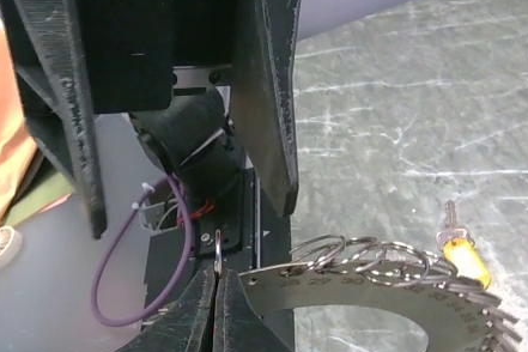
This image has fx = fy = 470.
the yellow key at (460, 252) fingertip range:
300 millimeters
